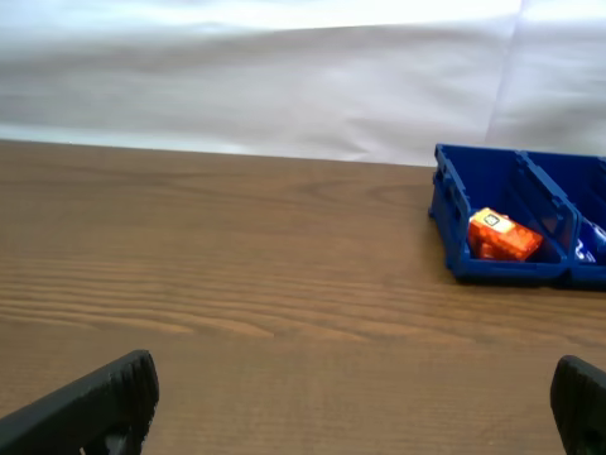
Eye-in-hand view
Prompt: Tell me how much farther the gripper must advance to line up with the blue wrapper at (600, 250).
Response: Close to 290 mm.

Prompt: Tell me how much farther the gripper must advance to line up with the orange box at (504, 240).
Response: Close to 274 mm.

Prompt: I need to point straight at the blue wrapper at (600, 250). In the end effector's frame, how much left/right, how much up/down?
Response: Move 230 mm to the right and 123 mm down.

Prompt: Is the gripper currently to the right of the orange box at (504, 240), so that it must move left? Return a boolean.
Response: False

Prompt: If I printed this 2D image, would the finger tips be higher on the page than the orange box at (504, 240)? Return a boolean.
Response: False.

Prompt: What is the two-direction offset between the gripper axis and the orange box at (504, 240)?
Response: Aligning the claw with the orange box at (504, 240) in the gripper frame takes 130 mm to the right and 106 mm down.

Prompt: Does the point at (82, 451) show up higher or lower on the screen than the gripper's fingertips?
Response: The point at (82, 451) is lower in the image.

